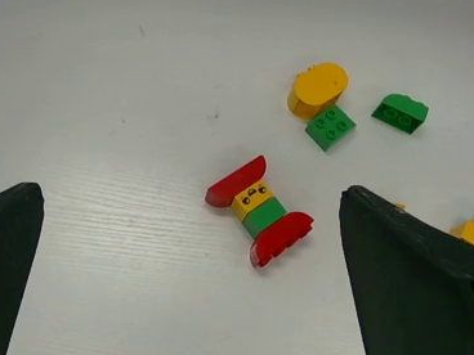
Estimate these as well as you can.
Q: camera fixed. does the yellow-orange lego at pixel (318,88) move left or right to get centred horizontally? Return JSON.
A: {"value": "left"}
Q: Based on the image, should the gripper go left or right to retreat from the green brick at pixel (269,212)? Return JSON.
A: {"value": "left"}
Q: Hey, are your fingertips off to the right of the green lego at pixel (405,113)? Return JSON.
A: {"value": false}
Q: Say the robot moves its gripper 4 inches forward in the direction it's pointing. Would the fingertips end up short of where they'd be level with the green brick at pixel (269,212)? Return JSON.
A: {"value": true}
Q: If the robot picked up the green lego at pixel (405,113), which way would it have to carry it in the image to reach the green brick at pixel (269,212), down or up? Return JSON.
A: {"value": "down"}
